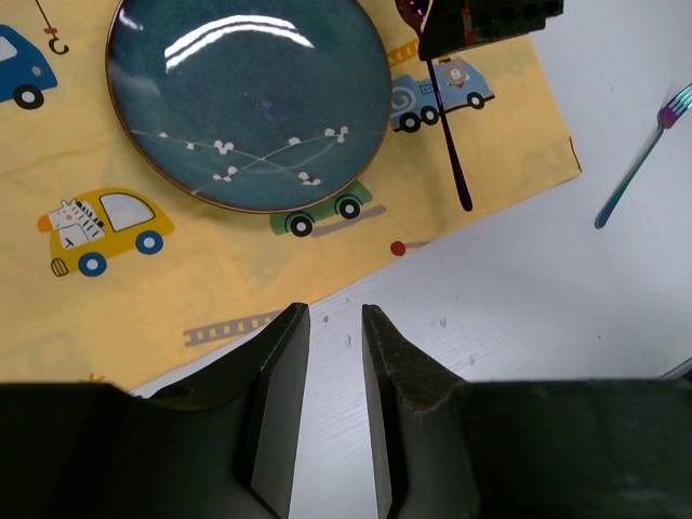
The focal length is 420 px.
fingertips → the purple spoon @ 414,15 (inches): 11.3
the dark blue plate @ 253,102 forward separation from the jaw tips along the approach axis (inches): 9.2
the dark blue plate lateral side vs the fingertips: left
